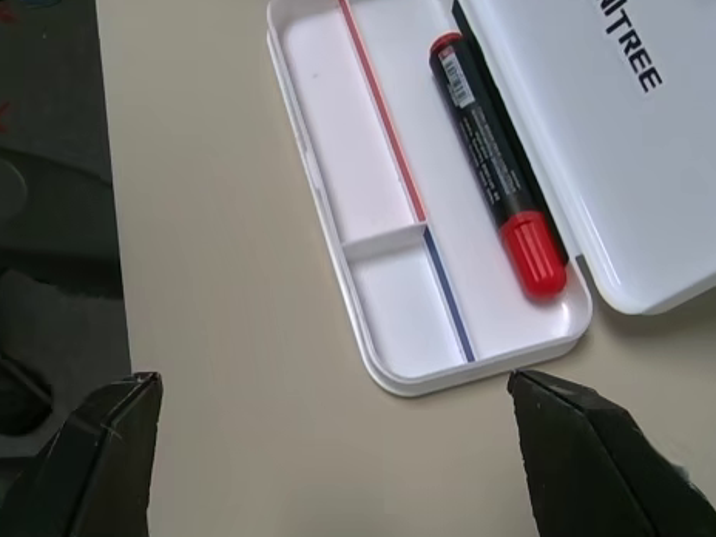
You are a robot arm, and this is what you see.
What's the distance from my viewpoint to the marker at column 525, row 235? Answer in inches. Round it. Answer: 9 in, roughly.
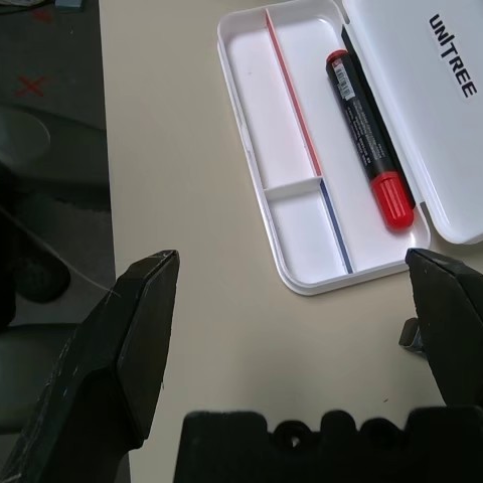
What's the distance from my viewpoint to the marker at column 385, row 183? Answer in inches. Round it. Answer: 9 in, roughly.
